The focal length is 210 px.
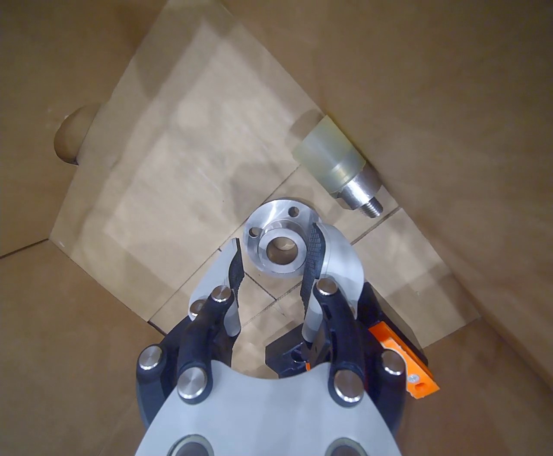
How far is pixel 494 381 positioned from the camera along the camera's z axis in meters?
0.121

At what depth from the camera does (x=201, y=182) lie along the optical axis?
14.0 cm

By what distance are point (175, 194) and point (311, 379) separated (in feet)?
0.436

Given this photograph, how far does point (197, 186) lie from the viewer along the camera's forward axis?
0.464ft

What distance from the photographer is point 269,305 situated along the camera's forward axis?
6.78 inches

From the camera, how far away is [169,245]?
160 mm

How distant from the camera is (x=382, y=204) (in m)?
0.135

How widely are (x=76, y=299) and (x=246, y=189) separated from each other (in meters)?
0.162

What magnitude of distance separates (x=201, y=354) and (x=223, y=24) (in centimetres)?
16.0

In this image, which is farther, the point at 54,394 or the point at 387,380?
the point at 54,394

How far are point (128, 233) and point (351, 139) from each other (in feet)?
0.555

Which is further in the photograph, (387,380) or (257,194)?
(257,194)

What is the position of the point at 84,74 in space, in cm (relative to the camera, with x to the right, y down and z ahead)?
(-9.9, -8.2, 10.0)

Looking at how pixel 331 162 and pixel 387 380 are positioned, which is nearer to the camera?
pixel 387 380

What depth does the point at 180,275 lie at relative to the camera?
0.555 ft

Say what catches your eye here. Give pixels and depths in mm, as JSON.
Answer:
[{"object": "machined metal flange", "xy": [264, 225], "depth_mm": 135}, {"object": "stud roller", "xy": [335, 170], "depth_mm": 104}]

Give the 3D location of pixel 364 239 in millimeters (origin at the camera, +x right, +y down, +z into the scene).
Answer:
(62, 8, 143)

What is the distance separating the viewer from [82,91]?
0.351 feet
